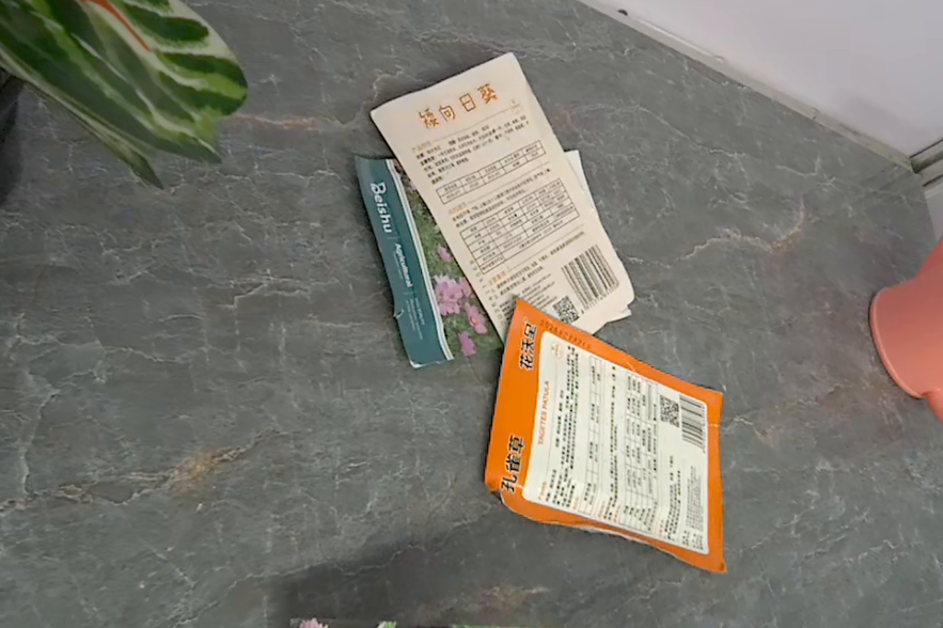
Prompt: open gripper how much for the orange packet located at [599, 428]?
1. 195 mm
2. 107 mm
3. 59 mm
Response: 2. 107 mm

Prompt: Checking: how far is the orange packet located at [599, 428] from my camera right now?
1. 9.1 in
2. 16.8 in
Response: 2. 16.8 in

